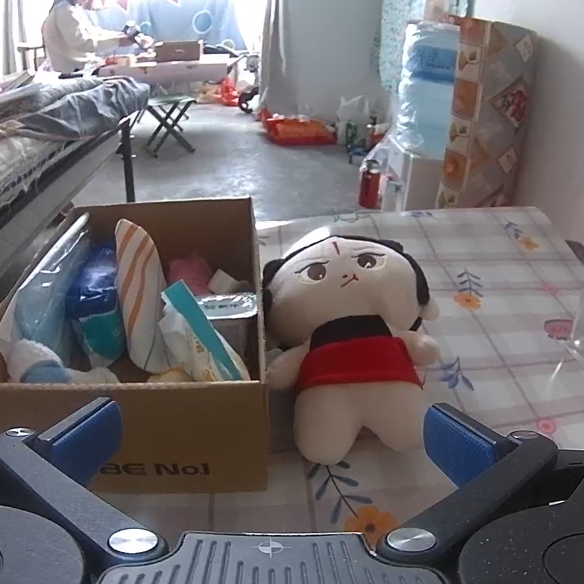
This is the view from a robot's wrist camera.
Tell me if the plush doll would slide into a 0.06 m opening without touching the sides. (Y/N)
N
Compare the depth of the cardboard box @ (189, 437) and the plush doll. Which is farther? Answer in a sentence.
As for the cardboard box @ (189, 437) and the plush doll, the farther away is the plush doll.
